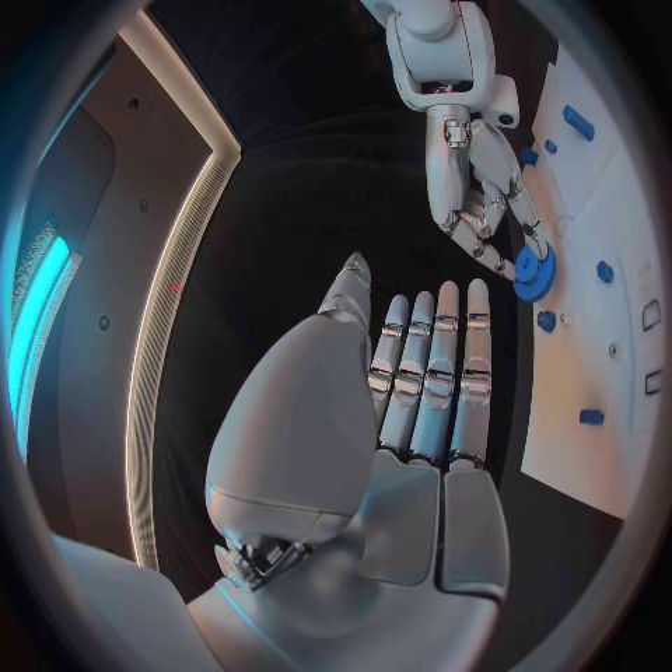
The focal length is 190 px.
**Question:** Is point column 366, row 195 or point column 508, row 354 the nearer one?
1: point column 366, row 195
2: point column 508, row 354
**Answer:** 2: point column 508, row 354

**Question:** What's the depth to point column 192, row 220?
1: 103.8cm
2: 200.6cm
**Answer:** 1: 103.8cm

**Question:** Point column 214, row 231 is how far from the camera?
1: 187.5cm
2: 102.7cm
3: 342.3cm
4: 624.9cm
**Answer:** 2: 102.7cm

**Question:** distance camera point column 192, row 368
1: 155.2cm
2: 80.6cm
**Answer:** 2: 80.6cm

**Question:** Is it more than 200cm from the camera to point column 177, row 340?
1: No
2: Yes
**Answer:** 1: No

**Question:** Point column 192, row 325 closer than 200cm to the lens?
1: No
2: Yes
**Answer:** 2: Yes

